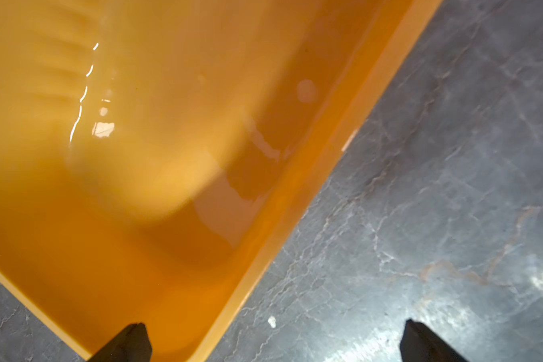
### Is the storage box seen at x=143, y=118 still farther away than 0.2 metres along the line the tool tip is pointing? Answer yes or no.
No

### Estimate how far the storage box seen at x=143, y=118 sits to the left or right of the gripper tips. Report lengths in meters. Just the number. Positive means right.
-0.081

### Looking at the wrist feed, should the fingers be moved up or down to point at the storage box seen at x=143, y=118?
up

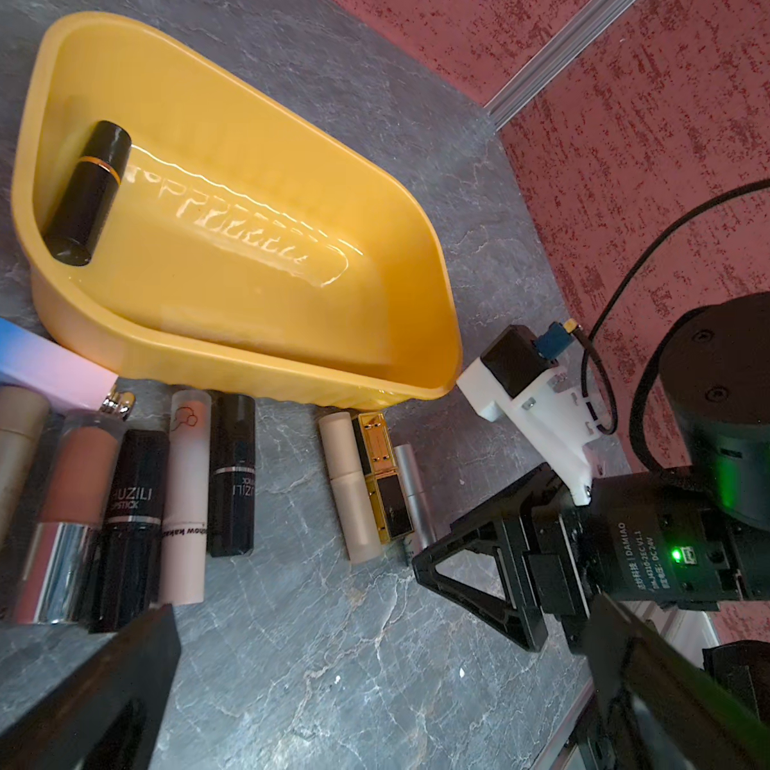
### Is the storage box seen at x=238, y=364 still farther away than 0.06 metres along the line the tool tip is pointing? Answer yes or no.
Yes

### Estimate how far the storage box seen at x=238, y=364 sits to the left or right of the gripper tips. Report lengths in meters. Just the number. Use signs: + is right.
-0.062

